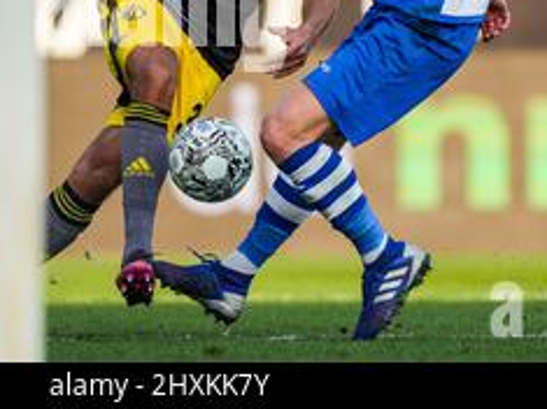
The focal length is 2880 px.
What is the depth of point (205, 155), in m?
9.273
